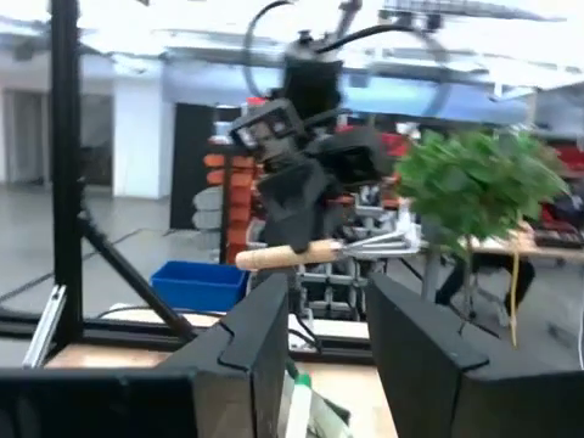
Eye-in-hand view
The range from the camera to point x=101, y=76 is 4.99 m.
Looking through the camera, point x=61, y=363 is about 0.62 m away.
The estimated depth of point x=469, y=76 from the camera is 4.83 m.
Point x=383, y=62 appears at a camera distance of 4.89 m.
